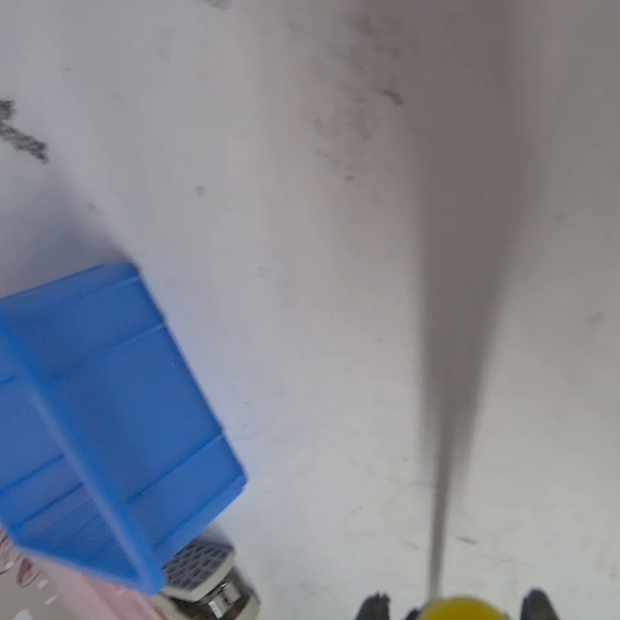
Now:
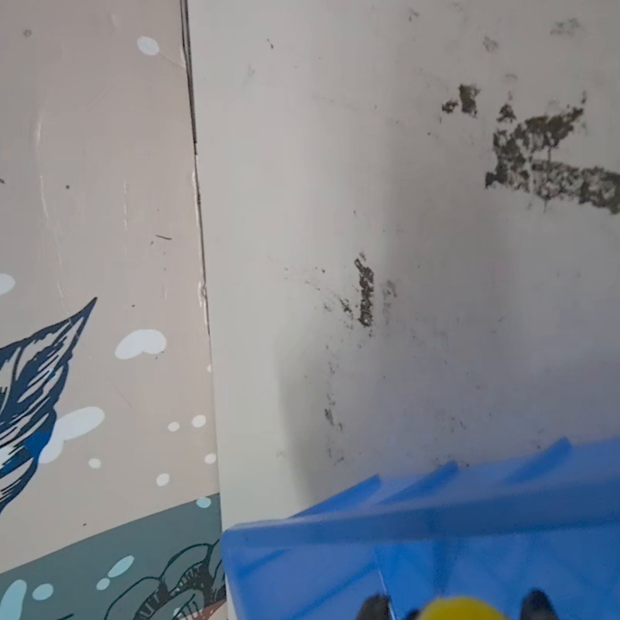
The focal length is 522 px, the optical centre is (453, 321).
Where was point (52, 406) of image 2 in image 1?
out of view
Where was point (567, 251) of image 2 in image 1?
[38, 182]
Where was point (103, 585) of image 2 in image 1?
out of view
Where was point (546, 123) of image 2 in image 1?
[4, 105]
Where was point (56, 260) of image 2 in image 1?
out of view
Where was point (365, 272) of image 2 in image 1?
out of view
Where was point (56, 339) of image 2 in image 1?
out of view
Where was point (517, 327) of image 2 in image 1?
[36, 223]
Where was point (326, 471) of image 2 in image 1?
out of view
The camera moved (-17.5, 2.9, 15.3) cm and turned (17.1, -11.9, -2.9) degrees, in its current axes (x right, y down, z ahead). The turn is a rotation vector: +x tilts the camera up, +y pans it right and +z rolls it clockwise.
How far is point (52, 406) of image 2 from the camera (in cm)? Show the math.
In image 1: out of view, so can't triangulate
Depth ≈ 30.1 cm
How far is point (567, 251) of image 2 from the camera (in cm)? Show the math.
In image 1: (38, 182)
Lens distortion: small, but non-square pixels can throw off triangulation
Depth ≈ 14.5 cm
